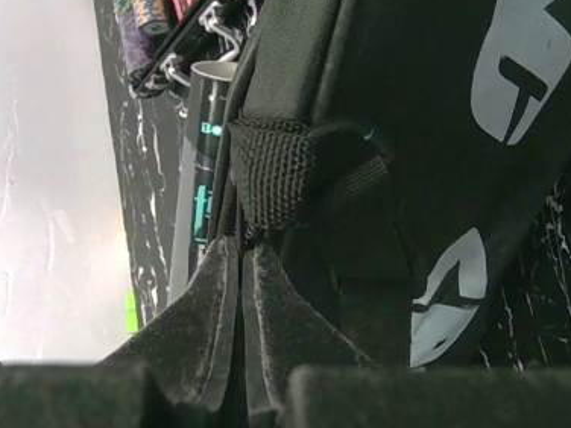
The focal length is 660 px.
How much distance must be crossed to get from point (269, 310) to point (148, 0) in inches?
23.50

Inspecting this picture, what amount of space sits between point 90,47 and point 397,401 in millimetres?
992

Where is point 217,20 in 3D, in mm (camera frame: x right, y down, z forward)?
(-57, -162, 536)

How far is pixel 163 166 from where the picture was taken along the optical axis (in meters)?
0.739

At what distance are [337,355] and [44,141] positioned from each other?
882 millimetres

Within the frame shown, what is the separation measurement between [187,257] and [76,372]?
52.5 centimetres

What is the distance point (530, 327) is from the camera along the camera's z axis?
1.137 ft

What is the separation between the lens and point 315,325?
9.5 cm

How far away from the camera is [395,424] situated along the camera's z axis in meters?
0.033

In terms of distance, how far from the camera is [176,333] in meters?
0.090

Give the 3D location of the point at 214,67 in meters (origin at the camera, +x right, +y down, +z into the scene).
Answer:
(-0.056, -0.116, 0.511)

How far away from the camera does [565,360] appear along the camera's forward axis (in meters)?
0.332

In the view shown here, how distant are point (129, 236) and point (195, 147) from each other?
37.4 cm

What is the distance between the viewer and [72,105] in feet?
3.010

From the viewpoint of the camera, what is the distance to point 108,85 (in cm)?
87.5

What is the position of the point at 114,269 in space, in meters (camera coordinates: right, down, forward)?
(-0.238, 0.076, 0.909)

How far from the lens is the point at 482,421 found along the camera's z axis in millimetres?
33

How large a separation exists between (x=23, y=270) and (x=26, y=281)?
14mm
